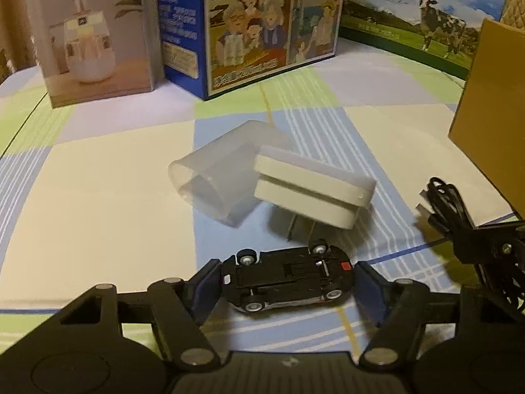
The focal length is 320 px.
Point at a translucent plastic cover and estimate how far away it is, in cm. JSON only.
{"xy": [214, 181], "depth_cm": 17.4}
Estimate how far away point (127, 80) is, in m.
0.288
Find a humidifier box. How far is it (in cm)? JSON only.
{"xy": [92, 20], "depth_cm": 23.0}
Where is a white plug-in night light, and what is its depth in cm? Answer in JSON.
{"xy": [313, 193], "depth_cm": 14.8}
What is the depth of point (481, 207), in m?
0.215
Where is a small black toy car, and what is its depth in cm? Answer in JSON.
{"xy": [285, 277], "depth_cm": 13.8}
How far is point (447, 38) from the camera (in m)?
0.392
